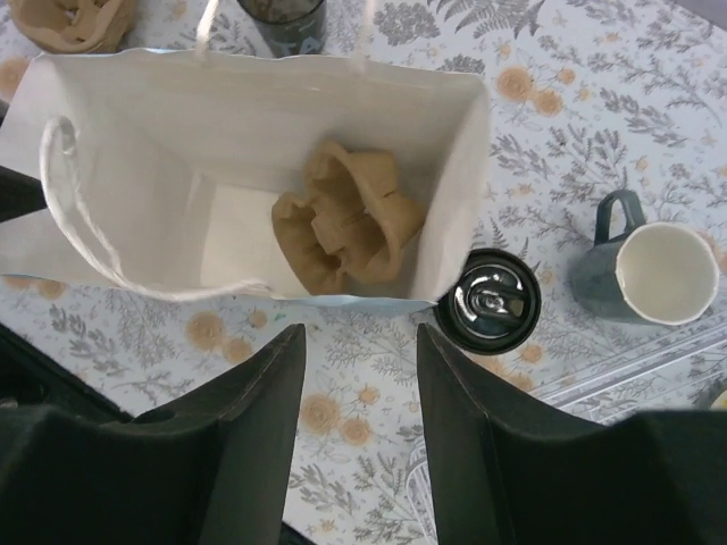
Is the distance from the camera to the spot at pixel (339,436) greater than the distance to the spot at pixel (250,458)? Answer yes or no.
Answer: yes
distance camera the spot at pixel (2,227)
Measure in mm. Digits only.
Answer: 212
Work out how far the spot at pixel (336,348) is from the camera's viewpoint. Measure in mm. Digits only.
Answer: 464
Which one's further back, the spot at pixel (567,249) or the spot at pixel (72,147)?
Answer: spot at pixel (567,249)
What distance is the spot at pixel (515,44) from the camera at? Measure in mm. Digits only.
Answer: 492
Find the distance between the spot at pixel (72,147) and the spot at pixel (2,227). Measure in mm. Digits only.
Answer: 54
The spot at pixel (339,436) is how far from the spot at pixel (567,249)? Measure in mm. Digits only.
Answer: 308
